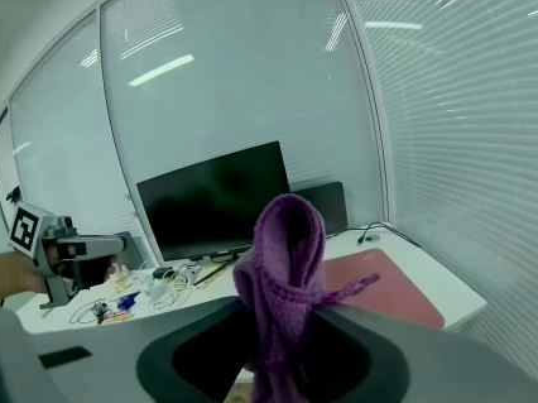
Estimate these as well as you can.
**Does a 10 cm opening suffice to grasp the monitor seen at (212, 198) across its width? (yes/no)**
no

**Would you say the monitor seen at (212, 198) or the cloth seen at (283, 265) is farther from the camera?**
the monitor

